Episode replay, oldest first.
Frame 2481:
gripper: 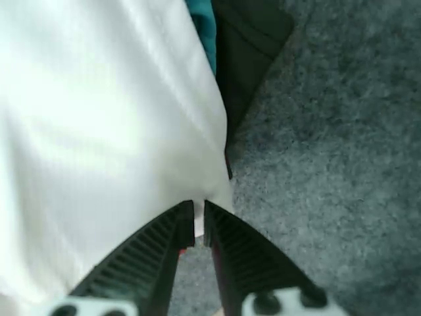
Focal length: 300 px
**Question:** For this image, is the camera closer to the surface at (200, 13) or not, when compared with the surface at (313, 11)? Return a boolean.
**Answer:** True

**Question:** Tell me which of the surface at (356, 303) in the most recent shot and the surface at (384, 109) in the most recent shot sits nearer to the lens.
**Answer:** The surface at (384, 109) in the most recent shot

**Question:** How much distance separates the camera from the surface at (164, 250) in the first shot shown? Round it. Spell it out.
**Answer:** Ten centimetres

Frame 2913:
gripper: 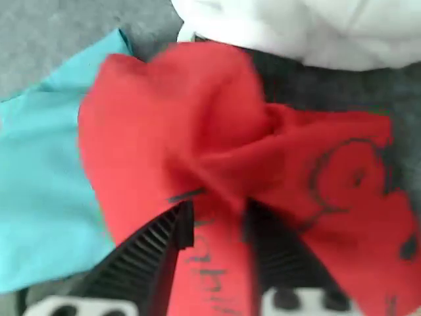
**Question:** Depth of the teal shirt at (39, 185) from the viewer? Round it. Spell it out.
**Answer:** Seventeen centimetres

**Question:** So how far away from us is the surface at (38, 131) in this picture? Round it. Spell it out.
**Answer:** Nineteen centimetres

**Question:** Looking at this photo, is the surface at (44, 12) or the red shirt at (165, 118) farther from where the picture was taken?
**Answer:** The surface at (44, 12)

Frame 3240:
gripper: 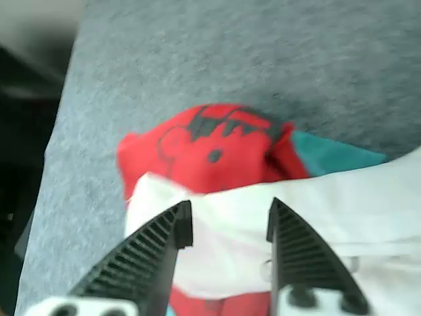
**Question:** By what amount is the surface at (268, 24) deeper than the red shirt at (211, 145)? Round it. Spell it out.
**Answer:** Twelve centimetres

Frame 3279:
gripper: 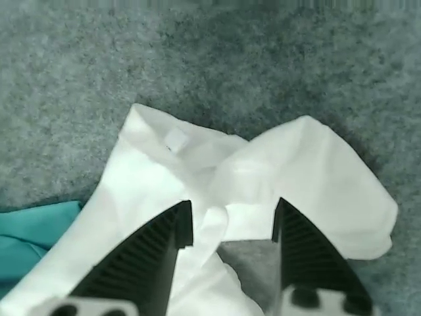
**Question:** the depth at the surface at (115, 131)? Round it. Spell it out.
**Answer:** Twenty centimetres

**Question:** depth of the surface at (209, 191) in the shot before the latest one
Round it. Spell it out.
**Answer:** Twenty centimetres

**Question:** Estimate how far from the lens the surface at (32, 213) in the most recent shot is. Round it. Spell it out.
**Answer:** Twenty-one centimetres

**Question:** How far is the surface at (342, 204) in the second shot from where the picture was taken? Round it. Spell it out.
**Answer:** Thirteen centimetres

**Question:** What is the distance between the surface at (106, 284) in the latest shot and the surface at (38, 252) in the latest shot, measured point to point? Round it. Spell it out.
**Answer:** Sixteen centimetres

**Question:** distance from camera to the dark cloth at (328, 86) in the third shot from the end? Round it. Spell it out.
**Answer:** Fifteen centimetres

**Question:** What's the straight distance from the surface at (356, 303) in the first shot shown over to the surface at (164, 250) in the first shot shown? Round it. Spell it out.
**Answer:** Thirteen centimetres

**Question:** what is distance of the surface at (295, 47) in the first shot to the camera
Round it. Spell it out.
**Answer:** Fourteen centimetres

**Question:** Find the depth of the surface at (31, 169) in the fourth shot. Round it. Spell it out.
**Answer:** Twenty-one centimetres

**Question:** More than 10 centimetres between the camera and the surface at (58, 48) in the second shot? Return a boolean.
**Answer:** True

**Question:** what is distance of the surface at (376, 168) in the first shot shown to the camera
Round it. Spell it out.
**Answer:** Fifteen centimetres

